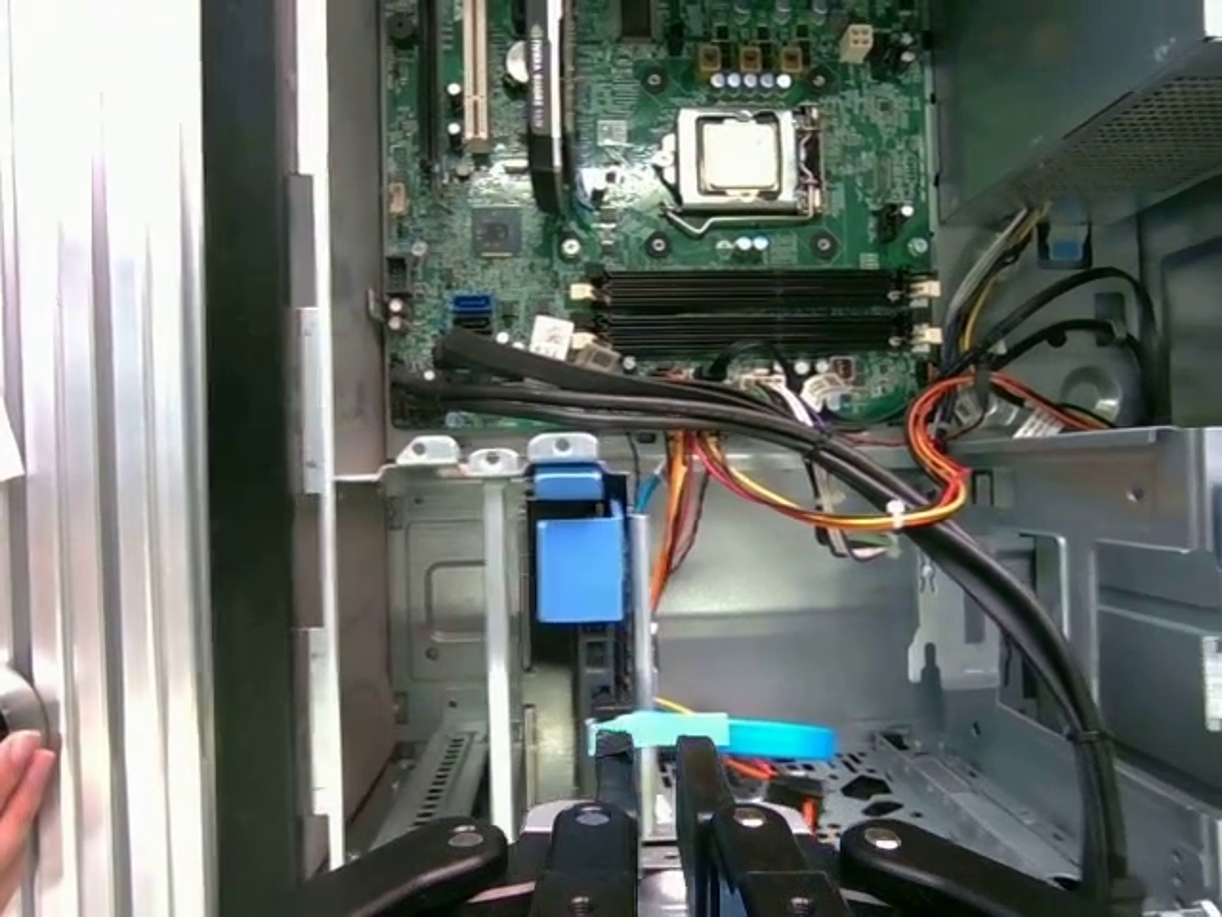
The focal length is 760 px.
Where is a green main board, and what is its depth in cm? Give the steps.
Location: (875, 142)
Edge pixels: (386, 187), (926, 171)
Apparent span = sqrt((926 - 386)^2 + (187 - 171)^2) = 540 px
Physical span ≈ 24.3 cm
Depth = focal length * physical span / apparent span = 760 * 24.3 / 540 = 34.2 cm
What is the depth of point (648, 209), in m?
0.34
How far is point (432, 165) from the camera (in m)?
0.33
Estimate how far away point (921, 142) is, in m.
0.34
